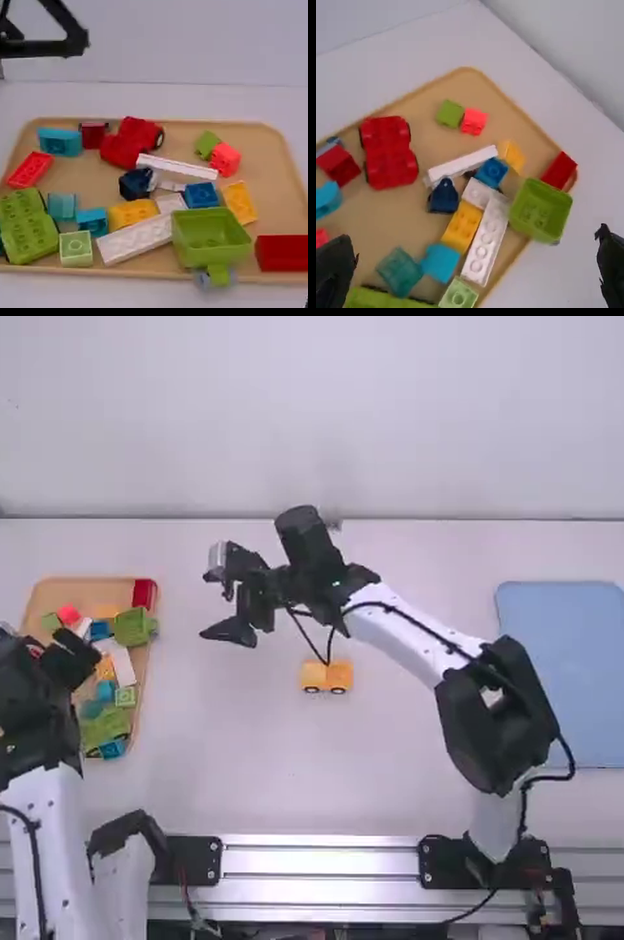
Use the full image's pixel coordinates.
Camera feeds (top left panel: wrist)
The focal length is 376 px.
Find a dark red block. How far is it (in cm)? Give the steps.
Position in the image: (291, 252)
Edge pixels: (292, 235), (292, 271)
Size in the image = 271 - 235 = 36 px
Actual size: about 3.8 cm
Distance from the camera = focal length * actual size / size in the image = 376 * 3.8 / 36 = 39.7 cm
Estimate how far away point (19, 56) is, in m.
0.22
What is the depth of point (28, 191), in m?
0.44
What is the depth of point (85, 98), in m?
0.64
